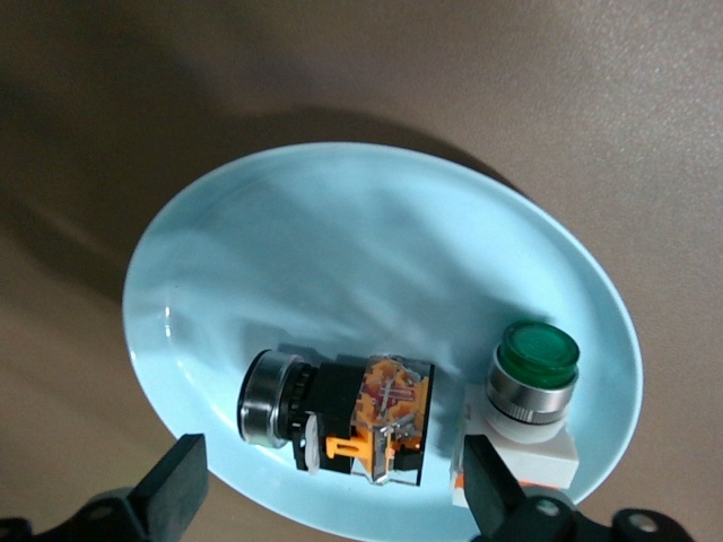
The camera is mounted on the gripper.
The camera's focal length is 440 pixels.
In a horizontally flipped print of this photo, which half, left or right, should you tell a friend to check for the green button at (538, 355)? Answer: left
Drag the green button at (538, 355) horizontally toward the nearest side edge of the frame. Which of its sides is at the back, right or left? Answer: left
